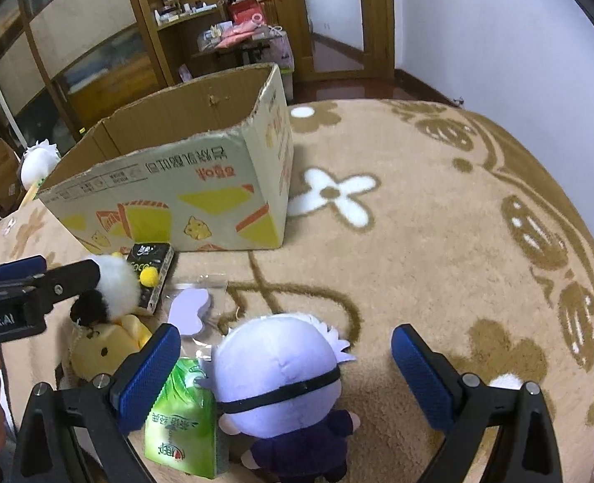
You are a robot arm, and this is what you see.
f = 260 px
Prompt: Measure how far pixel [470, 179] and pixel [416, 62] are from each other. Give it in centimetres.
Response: 184.0 cm

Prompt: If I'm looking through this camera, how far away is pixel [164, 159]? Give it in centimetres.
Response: 13.4 cm

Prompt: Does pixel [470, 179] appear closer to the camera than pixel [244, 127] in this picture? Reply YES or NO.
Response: NO

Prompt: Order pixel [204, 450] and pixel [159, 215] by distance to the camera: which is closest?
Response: Pixel [204, 450]

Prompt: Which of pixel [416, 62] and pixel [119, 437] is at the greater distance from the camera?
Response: Pixel [416, 62]

